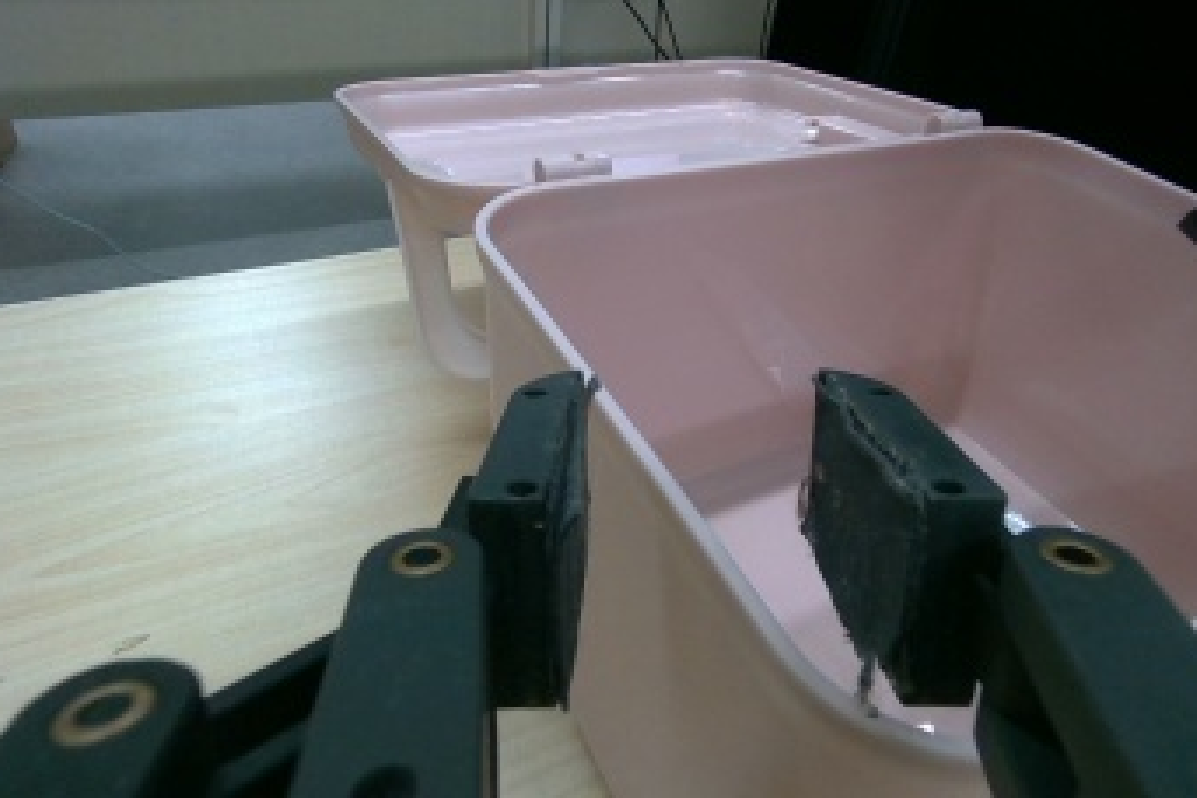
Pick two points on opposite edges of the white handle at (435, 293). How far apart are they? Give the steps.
True size: about 7.2 cm
Endpoints: (396, 189), (467, 376)
Size in the image = sqrt((467 - 396)^2 + (376 - 189)^2) = 200 px
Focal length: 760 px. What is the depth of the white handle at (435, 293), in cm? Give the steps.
Depth = focal length * true size / size in the image = 760 * 7.2 / 200 = 27.4 cm
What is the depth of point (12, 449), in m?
0.269
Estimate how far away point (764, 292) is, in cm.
24.7
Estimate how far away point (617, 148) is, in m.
0.319
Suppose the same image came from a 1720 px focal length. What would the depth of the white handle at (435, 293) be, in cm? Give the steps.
Depth = focal length * true size / size in the image = 1720 * 7.2 / 200 = 61.9 cm
